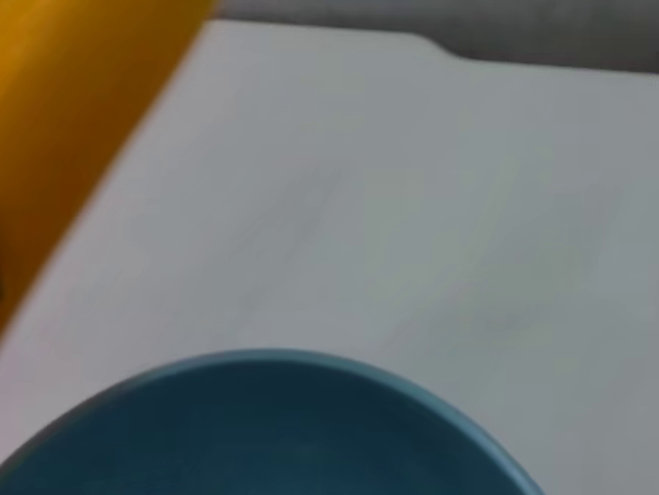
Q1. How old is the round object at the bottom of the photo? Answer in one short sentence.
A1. I can't tell its age from the photo.

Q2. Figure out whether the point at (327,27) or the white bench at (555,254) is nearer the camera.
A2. I'd say the white bench at (555,254).

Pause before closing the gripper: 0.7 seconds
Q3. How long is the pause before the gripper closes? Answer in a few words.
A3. 0.7 seconds

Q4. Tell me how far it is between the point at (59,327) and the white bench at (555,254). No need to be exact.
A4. Roughly 228mm.

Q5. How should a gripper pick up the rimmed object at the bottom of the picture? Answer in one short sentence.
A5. Grip it gently by the rim and keep it level in case there is something inside.

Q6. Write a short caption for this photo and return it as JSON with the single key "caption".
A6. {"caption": "A round blue object with a raised rim on a pale surface, with a blurry orange shape at the left"}

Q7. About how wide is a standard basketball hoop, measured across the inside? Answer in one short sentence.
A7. A standard basketball hoop is about 46 centimetres (18 inches) across.

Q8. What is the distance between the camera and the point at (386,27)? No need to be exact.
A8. Its depth is about 597mm.

